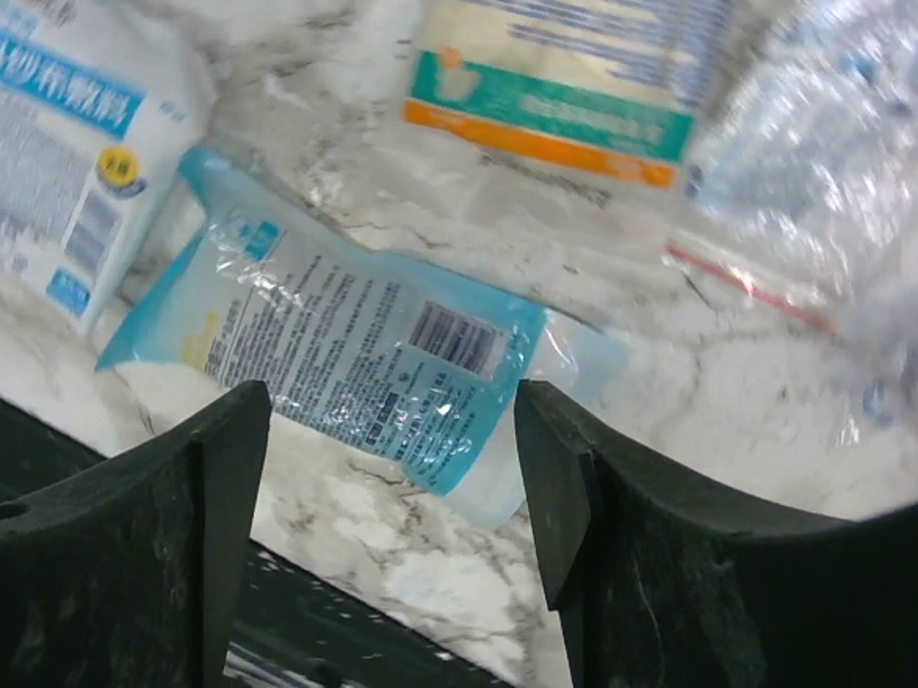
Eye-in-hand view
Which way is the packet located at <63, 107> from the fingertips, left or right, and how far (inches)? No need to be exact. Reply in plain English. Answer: Measured sideways from the fingers, the position of the packet located at <63, 107> is 4 inches left.
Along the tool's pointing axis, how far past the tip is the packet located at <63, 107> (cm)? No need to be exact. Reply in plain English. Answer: Only counting the approach direction, the packet located at <63, 107> is forward of the fingertip plane by 10 centimeters.
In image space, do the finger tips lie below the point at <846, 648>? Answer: No.
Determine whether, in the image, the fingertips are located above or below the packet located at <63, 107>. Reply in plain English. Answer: In the image, the fingertips are below the packet located at <63, 107>.
